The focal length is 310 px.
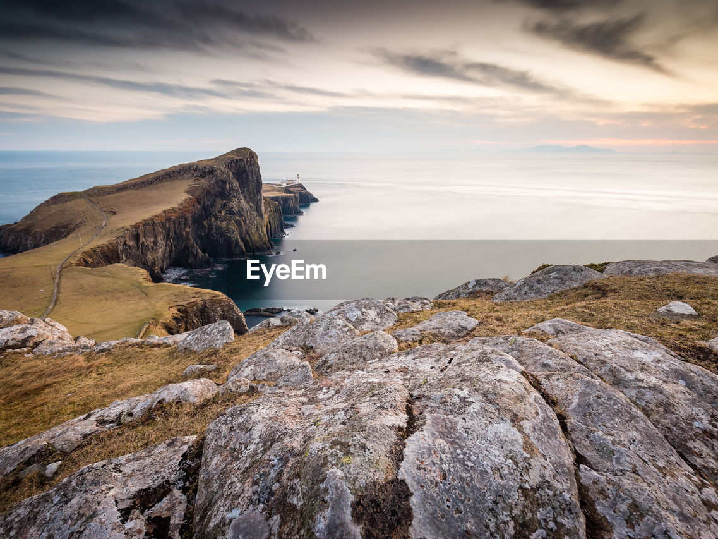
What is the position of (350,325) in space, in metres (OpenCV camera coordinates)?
(-0.70, 4.22, 23.07)

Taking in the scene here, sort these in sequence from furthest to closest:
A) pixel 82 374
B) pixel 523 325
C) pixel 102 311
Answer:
pixel 102 311 → pixel 82 374 → pixel 523 325

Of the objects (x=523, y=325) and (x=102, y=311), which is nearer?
(x=523, y=325)

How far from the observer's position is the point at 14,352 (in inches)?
1155

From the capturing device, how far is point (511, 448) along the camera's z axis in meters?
7.24

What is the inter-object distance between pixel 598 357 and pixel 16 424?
30.2 m

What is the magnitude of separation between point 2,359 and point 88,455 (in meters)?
29.1

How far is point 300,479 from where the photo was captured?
6742mm

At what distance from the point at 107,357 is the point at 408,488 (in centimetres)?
3269

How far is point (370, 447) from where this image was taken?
7.11 metres

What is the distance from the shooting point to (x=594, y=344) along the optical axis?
12.5m

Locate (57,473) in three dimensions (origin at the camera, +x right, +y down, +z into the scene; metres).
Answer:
(-10.61, 7.19, 10.48)

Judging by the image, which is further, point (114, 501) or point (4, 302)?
point (4, 302)

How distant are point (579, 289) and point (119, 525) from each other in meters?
30.3

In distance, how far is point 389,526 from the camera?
598cm

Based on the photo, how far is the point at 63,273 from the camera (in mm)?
71221

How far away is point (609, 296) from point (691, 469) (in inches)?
727

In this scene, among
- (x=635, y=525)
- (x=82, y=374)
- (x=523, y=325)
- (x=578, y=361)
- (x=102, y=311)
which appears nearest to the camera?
(x=635, y=525)

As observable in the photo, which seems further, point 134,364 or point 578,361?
point 134,364

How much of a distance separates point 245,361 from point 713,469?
19.4m

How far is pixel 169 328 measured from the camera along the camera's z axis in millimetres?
53368

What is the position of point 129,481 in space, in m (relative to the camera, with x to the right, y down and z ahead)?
(-6.10, 5.63, 7.98)

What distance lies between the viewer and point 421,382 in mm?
10497
